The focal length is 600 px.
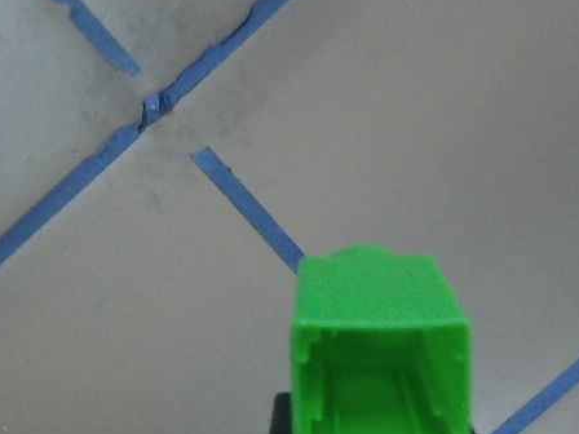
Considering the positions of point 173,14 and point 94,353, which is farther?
point 94,353

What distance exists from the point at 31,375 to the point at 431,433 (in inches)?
9.72

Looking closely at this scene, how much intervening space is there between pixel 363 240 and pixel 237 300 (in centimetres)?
6.9

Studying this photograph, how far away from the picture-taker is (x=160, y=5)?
0.284m

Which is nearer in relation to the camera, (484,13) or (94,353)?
(484,13)

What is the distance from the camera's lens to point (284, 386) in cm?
30.6

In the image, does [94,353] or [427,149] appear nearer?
[427,149]

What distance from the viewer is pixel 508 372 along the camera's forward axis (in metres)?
0.300

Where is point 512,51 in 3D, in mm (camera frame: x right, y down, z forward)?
(106, -79, 279)

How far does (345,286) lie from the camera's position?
0.481 ft

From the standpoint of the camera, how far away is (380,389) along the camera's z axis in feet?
0.467

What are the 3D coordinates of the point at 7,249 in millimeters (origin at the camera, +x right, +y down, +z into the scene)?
(-138, 16, 303)

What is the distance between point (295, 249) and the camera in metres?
0.296

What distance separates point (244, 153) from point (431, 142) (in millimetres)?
90

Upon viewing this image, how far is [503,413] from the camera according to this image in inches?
11.93

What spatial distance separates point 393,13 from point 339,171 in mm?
78

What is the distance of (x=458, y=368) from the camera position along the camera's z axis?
14.0 cm

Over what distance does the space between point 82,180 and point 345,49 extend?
141 millimetres

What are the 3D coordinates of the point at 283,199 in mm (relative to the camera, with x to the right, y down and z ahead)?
(-3, -9, 294)

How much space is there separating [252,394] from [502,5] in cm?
22.5

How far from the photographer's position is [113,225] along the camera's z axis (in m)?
0.299
